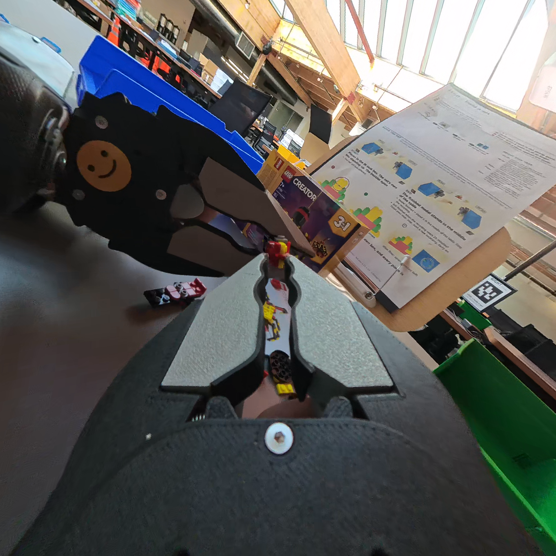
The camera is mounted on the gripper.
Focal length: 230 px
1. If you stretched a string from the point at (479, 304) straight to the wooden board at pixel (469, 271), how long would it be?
About 216.9cm.
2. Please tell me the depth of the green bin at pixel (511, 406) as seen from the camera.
About 42.3cm.
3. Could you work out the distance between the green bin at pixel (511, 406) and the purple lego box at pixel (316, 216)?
About 49.7cm.
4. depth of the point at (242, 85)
About 150.2cm.
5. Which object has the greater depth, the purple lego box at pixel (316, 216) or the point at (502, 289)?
The point at (502, 289).
